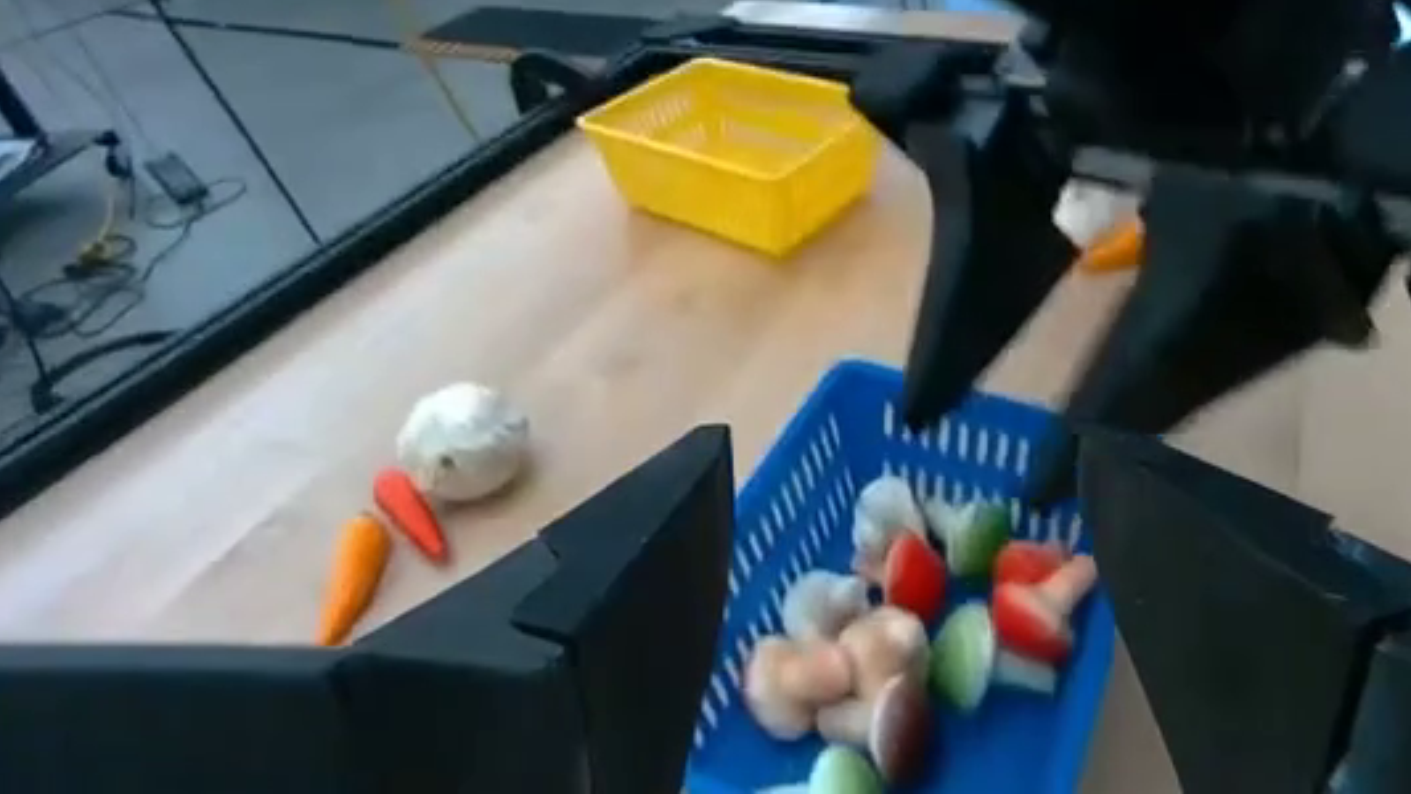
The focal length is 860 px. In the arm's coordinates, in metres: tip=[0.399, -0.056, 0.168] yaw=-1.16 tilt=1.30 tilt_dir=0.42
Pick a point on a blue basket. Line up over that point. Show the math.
Blue basket: at (1009, 750)
Where the gripper would land: below the image
Gap right in the image: about 0.036 m
Gap up in the image: about 0.053 m
Image right, in the arm's axes = (cos(yaw), sin(yaw)) = (cos(-1.16), sin(-1.16)) = (0.399, -0.917)
Image up, in the arm's axes = (-sin(yaw), cos(yaw)) = (0.917, 0.399)
Move = gap right * image right + gap up * image up = 0.036 * (0.399, -0.917) + 0.053 * (0.917, 0.399) = (0.063, -0.012) m
Goal = tip + move = (0.399, -0.056) + (0.063, -0.012) = (0.462, -0.068) m
Length of the move = sqrt(0.063^2 + (-0.012)^2) = 0.064 m
Already lined up (within 0.02 m)? 0.064 >= 0.02, so no
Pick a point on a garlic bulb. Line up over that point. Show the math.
Garlic bulb: at (461, 445)
Where the gripper would land: below the image
Gap right in the image: about -0.154 m
Gap up in the image: about 0.162 m
Image right, in the arm's axes = (cos(yaw), sin(yaw)) = (cos(-1.16), sin(-1.16)) = (0.399, -0.917)
Image up, in the arm's axes = (-sin(yaw), cos(yaw)) = (0.917, 0.399)
Move = gap right * image right + gap up * image up = -0.154 * (0.399, -0.917) + 0.162 * (0.917, 0.399) = (0.087, 0.206) m
Goal = tip + move = (0.399, -0.056) + (0.087, 0.206) = (0.486, 0.150) m
Length of the move = sqrt(0.087^2 + 0.206^2) = 0.224 m
Already lined up (within 0.02 m)? 0.224 >= 0.02, so no
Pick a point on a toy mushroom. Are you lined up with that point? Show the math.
Toy mushroom: at (1033, 607)
Where the gripper would land: below the image
Gap right in the image: about 0.047 m
Gap up in the image: about 0.083 m
Image right, in the arm's axes = (cos(yaw), sin(yaw)) = (cos(-1.16), sin(-1.16)) = (0.399, -0.917)
Image up, in the arm's axes = (-sin(yaw), cos(yaw)) = (0.917, 0.399)
Move = gap right * image right + gap up * image up = 0.047 * (0.399, -0.917) + 0.083 * (0.917, 0.399) = (0.095, -0.010) m
Goal = tip + move = (0.399, -0.056) + (0.095, -0.010) = (0.494, -0.066) m
Length of the move = sqrt(0.095^2 + (-0.010)^2) = 0.096 m
Lined up (within 0.02 m)? 0.096 >= 0.02, so no
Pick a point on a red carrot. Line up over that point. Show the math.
Red carrot: at (403, 504)
Where the gripper would land: below the image
Gap right in the image: about -0.181 m
Gap up in the image: about 0.153 m
Image right, in the arm's axes = (cos(yaw), sin(yaw)) = (cos(-1.16), sin(-1.16)) = (0.399, -0.917)
Image up, in the arm's axes = (-sin(yaw), cos(yaw)) = (0.917, 0.399)
Move = gap right * image right + gap up * image up = -0.181 * (0.399, -0.917) + 0.153 * (0.917, 0.399) = (0.068, 0.227) m
Goal = tip + move = (0.399, -0.056) + (0.068, 0.227) = (0.467, 0.171) m
Length of the move = sqrt(0.068^2 + 0.227^2) = 0.237 m
Already lined up (within 0.02 m)? 0.237 >= 0.02, so no
